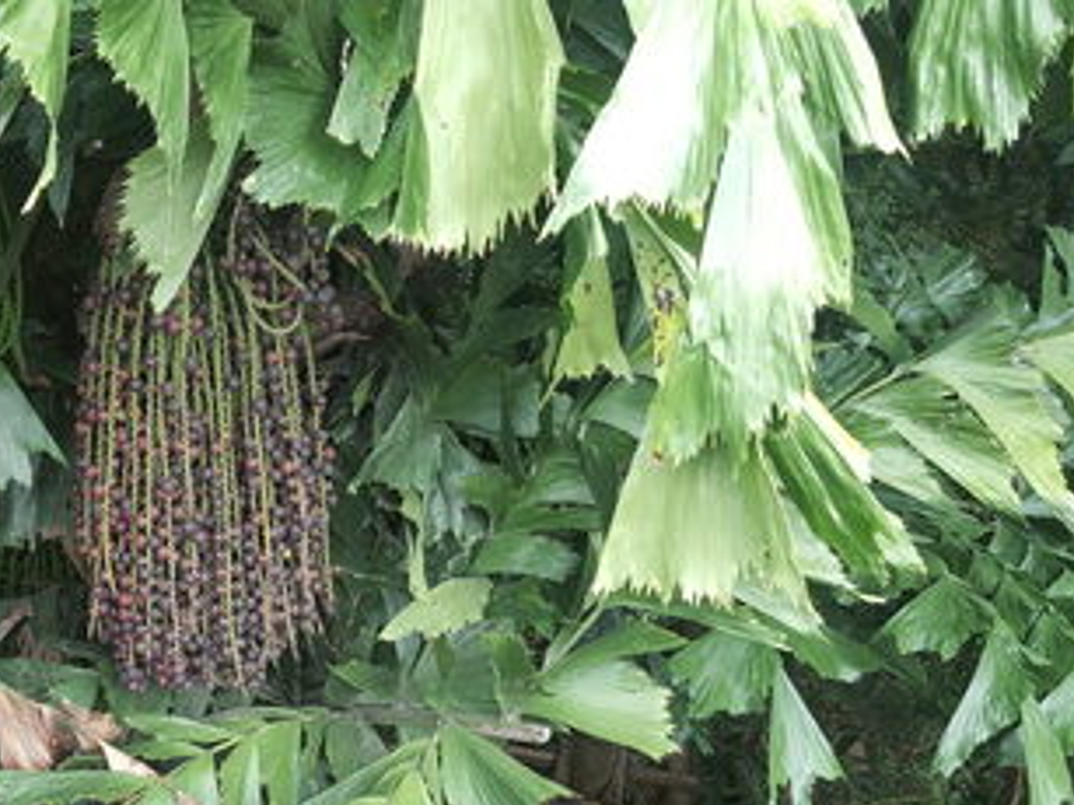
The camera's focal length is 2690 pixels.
Prompt: For a two-finger grasp, how wide is the ripe dark fruit?
Response: 0.29 m

Prompt: how long is the thing, the ripe dark fruit
Response: 0.56 m

Prompt: How far away does the ripe dark fruit sit from the point where this was shot?
Response: 3.16 m

